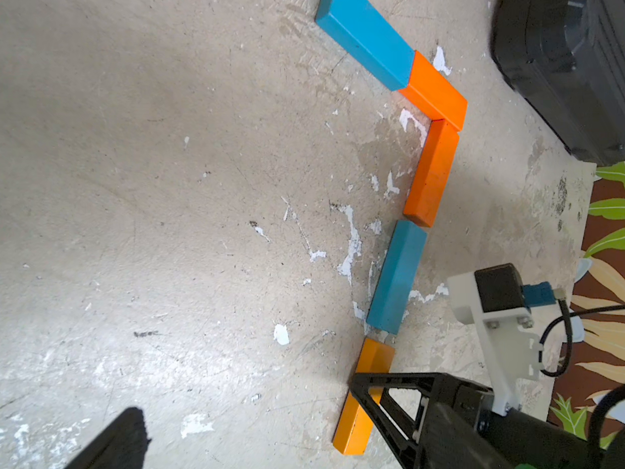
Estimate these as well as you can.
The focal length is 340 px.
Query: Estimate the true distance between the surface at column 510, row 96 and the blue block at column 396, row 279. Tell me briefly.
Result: It comes to 28.5 cm.
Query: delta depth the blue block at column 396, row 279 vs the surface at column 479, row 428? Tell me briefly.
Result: Just about 8.8 cm.
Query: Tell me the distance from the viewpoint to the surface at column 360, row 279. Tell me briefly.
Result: That's 28.6 cm.
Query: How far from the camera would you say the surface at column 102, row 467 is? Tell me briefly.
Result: Looks like 7.1 cm.
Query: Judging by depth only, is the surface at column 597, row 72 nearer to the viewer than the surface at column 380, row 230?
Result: No
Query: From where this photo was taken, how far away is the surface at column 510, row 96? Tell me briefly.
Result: 42.4 cm from the camera.
